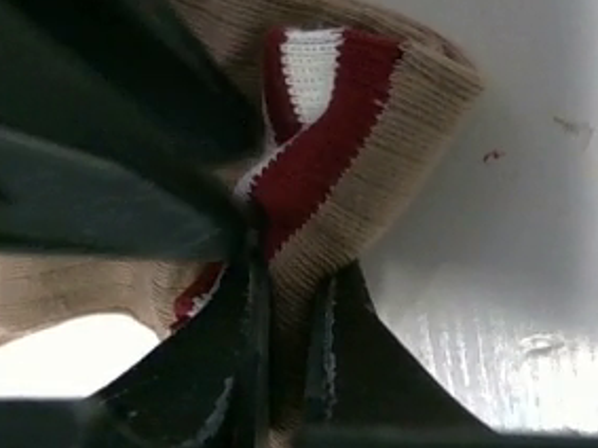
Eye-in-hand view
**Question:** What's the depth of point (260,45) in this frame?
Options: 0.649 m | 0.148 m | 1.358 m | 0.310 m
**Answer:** 0.148 m

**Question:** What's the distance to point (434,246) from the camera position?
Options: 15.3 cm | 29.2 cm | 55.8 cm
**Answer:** 15.3 cm

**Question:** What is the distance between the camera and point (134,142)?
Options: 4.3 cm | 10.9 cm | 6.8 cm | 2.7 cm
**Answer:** 10.9 cm

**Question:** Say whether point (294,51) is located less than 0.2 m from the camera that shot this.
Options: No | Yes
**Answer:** Yes

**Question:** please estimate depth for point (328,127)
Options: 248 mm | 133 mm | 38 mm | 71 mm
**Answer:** 133 mm

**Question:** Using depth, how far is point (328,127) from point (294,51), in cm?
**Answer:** 1.6 cm

